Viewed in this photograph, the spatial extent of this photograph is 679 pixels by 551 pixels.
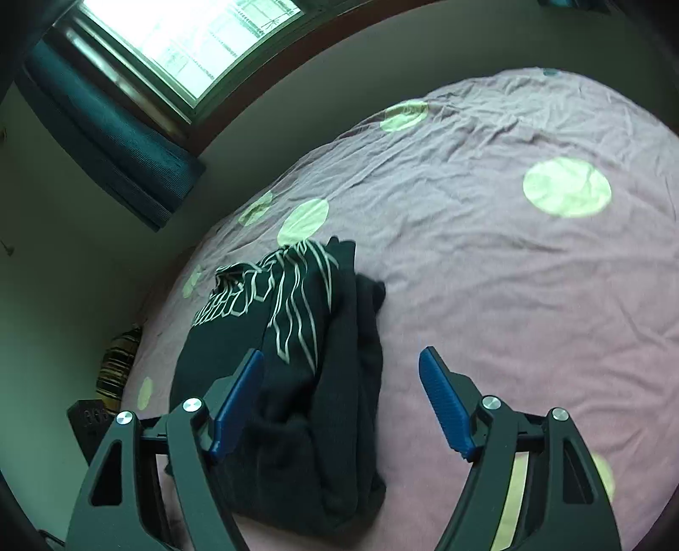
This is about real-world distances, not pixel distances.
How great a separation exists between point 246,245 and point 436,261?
39.8 cm

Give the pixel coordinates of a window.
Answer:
(191,38)

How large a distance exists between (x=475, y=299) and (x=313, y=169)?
0.47m

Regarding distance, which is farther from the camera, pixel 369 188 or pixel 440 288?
pixel 369 188

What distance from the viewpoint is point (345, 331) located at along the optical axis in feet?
0.67

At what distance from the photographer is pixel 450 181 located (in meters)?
0.28

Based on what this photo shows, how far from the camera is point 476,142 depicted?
0.30m

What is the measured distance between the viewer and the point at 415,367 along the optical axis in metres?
0.20

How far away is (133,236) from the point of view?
2.970 feet

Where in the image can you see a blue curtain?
(123, 143)

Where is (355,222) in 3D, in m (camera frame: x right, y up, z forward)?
(0.019, 0.081, 0.337)

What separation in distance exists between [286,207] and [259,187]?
34.0 cm

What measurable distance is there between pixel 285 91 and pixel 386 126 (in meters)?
0.33

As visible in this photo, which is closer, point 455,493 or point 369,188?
point 455,493

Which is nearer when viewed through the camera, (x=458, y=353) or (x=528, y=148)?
(x=458, y=353)

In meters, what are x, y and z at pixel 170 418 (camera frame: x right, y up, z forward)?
(-0.054, -0.042, 0.061)

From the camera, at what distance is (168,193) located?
24.88 inches

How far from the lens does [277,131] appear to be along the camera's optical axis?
64.7 cm

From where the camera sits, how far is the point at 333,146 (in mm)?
557
